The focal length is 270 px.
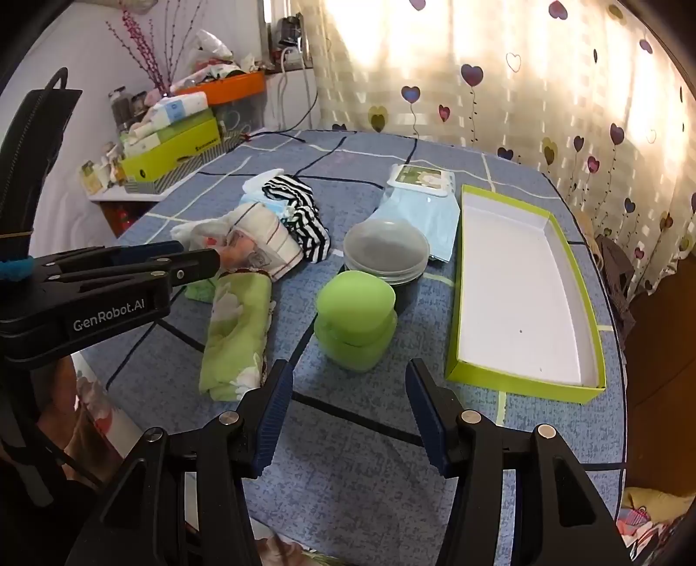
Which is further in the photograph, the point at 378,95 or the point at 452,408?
the point at 378,95

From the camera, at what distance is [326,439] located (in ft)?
0.547

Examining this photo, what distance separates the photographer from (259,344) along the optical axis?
188mm

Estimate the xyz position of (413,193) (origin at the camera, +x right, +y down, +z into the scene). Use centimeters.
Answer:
(6.4, -9.9, 24.3)

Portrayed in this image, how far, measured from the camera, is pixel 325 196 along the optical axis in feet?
1.213

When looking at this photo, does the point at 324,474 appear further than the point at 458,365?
No

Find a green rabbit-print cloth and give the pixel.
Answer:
(237,335)

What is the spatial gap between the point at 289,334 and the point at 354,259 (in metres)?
0.085

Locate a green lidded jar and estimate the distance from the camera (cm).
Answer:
(354, 320), 16.3 cm

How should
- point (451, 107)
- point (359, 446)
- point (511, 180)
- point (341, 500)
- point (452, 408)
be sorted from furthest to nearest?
point (451, 107) → point (511, 180) → point (359, 446) → point (341, 500) → point (452, 408)

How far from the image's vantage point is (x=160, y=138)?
17.76 inches

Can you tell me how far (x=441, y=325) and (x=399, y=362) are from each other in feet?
0.181

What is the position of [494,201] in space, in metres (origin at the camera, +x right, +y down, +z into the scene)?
(0.215, -0.137, 0.330)

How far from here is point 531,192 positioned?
1.314 feet

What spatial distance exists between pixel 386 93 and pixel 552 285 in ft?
1.906

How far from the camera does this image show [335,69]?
0.513 metres

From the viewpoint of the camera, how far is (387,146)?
52.6cm

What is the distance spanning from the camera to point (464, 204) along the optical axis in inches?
13.70

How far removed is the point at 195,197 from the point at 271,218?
0.293 m
